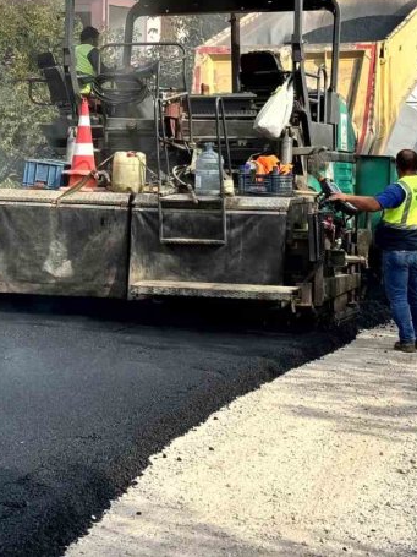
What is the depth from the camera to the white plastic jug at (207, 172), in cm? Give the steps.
Edges: (209, 143), (209, 195)
True size across the line of sight ≈ 32.8 cm
Size in the image = 195 - 143 = 52 px
Focal length ≈ 1280 px
Depth = focal length × true size / size in the image = 1280 × 32.8 / 52 = 807.4 cm
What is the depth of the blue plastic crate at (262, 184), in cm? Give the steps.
Edges: (238, 182), (293, 183)
True size across the line of sight ≈ 34.6 cm
Size in the image = √((293 - 238)² + (183 - 182)²) = 55 px
Depth = focal length × true size / size in the image = 1280 × 34.6 / 55 = 805.2 cm
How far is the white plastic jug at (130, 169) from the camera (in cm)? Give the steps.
Edges: (129, 151), (129, 192)
True size across the line of sight ≈ 26.8 cm
Size in the image = 192 - 151 = 41 px
Depth = focal length × true size / size in the image = 1280 × 26.8 / 41 = 836.7 cm
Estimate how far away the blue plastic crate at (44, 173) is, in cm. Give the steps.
Edges: (22, 173), (66, 173)
True size across the line of sight ≈ 29.7 cm
Size in the image = 66 - 22 = 44 px
Depth = focal length × true size / size in the image = 1280 × 29.7 / 44 = 864.0 cm
